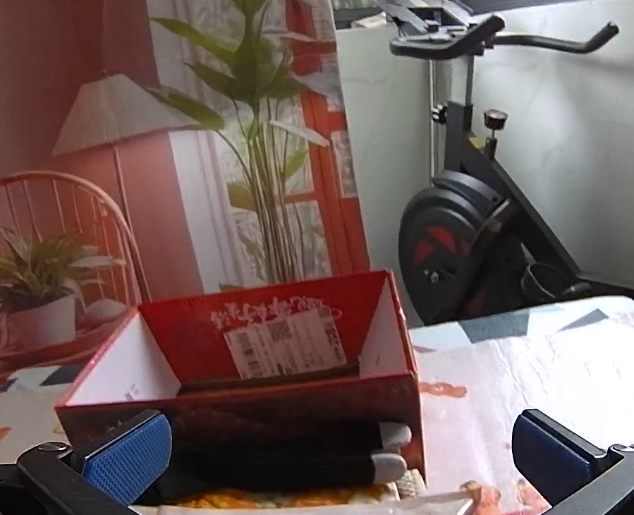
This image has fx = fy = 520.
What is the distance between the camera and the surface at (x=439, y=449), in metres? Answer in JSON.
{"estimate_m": 0.48}
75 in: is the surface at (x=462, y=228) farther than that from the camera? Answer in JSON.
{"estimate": false}
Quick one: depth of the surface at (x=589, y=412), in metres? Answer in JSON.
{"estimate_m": 0.47}
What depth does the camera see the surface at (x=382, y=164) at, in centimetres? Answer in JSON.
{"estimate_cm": 159}
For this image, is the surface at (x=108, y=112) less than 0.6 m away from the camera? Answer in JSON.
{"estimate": false}
